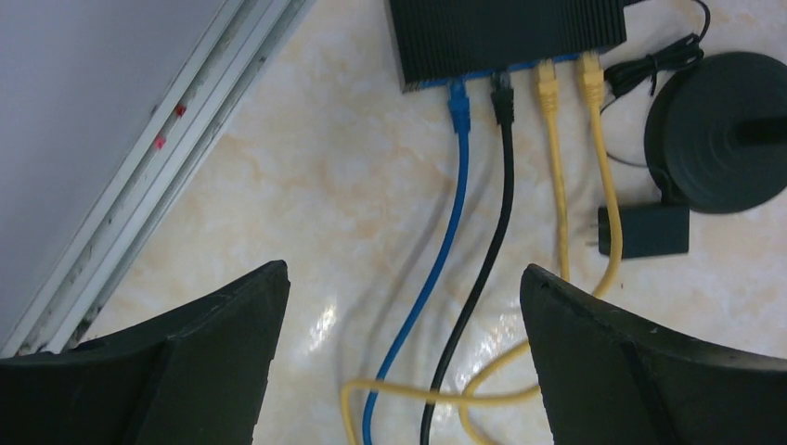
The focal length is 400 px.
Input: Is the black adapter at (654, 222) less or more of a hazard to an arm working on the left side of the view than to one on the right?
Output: less
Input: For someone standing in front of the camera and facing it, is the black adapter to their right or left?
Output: left
